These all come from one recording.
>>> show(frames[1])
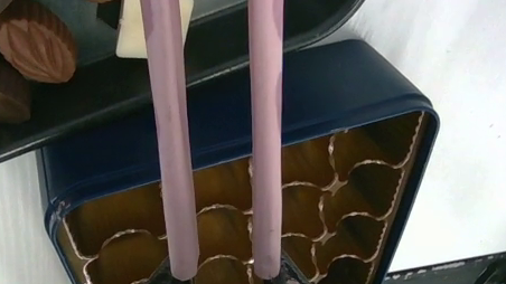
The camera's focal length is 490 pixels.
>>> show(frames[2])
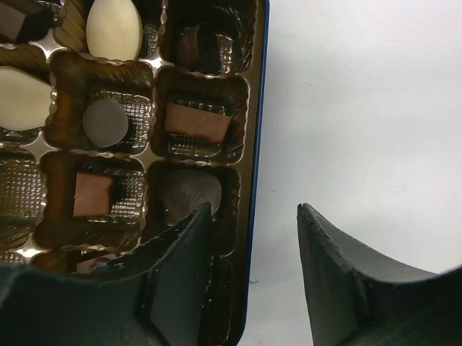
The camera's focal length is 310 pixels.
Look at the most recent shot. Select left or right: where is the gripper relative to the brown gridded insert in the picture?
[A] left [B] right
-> B
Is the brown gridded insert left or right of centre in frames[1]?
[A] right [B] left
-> A
